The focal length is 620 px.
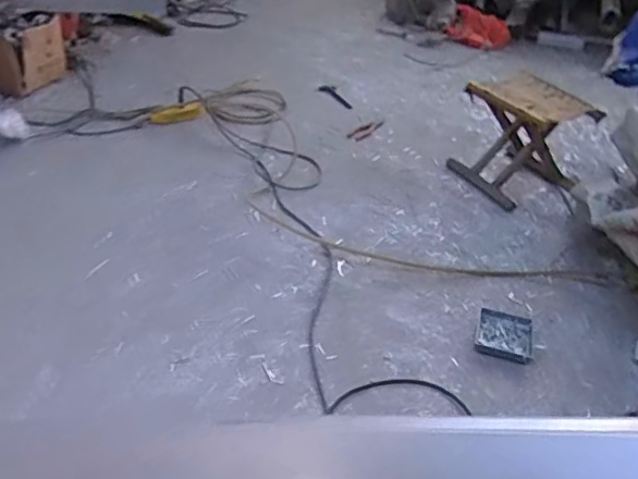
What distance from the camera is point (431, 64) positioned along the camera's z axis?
92.03 inches

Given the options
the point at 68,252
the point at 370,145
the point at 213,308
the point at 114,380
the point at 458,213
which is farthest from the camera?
the point at 370,145

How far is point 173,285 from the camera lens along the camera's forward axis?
1259mm

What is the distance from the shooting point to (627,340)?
122.8 cm

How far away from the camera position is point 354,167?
172.3 cm

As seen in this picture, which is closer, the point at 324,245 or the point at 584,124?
the point at 324,245

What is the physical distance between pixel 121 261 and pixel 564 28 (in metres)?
2.194

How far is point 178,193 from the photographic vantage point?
1550 millimetres

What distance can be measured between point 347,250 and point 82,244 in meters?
0.593

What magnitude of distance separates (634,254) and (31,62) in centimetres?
170.5

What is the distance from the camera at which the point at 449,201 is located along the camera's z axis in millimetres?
1609

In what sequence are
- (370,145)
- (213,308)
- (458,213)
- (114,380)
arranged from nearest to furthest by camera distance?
(114,380), (213,308), (458,213), (370,145)

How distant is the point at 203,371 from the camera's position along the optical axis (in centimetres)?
109.8

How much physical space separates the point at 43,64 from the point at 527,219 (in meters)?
1.482

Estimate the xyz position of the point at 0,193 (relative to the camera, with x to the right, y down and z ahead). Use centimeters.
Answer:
(-76.6, -11.1, 149.1)

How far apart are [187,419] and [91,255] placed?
474mm

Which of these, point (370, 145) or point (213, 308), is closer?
point (213, 308)

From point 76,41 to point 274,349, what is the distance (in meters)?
1.628

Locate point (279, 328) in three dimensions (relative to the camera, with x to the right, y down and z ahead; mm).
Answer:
(-77, 171, 1194)

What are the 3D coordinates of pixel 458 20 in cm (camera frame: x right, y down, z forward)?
(59.4, -93.1, 262.9)

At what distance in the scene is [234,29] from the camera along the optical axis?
254.3 cm

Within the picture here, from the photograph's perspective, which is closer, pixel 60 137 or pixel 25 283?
pixel 25 283

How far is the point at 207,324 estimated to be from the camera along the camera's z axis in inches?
46.72
